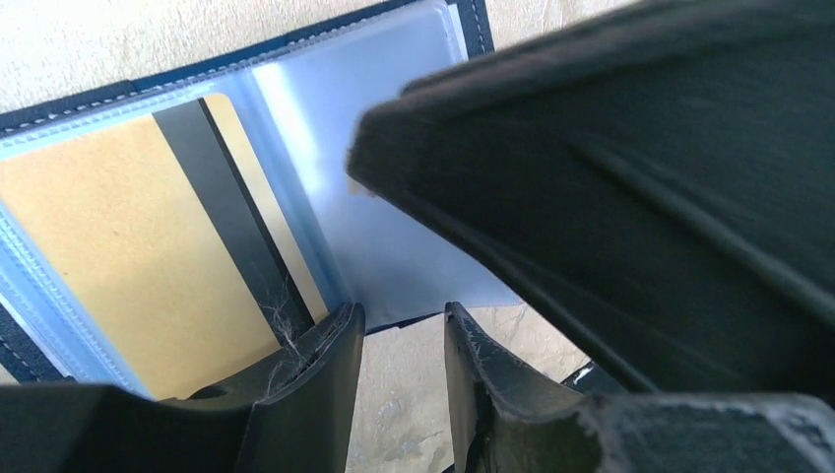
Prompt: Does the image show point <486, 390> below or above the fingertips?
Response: below

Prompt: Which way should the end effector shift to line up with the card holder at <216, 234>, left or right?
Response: left

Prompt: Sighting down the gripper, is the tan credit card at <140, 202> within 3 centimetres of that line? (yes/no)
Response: no

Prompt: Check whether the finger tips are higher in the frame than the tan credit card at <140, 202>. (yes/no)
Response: no

